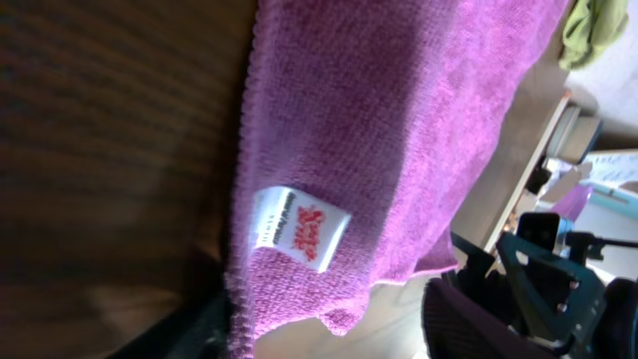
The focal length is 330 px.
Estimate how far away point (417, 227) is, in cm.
21.2
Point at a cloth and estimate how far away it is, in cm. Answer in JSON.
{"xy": [384, 76], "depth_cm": 9.8}
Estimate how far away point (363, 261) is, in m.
0.116
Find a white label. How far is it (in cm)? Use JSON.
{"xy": [297, 224], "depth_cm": 9.9}
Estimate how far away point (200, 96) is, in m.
0.067
